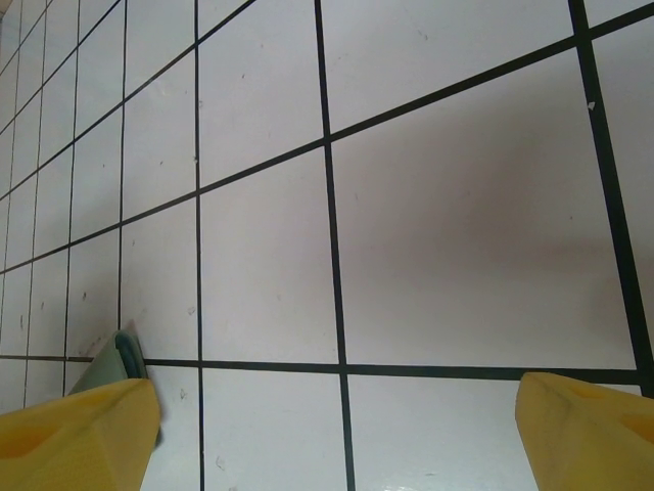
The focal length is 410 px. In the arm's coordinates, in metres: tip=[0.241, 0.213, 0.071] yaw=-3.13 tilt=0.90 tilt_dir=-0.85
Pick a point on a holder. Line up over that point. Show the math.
Holder: pixel (113, 358)
Where the gripper would land: (445, 371)
Gap right in the image ≈ -0.213 m
Gap up in the image ≈ -0.004 m
Image right, in the arm's axes = (cos(yaw), sin(yaw)) = (cos(-3.13), sin(-3.13)) = (-1.000, -0.012)
Image up, in the arm's axes = (-sin(yaw), cos(yaw)) = (0.012, -1.000)
Move = gap right * image right + gap up * image up = -0.213 * (-1.000, -0.012) + (-0.004) * (0.012, -1.000) = (0.213, 0.007) m
Goal = tip + move = (0.241, 0.213) + (0.213, 0.007) = (0.454, 0.220) m
Distance to move = sqrt(0.213^2 + 0.007^2) = 0.213 m
Lined up to begin with (within 0.02 m)? 0.213 >= 0.02, so no
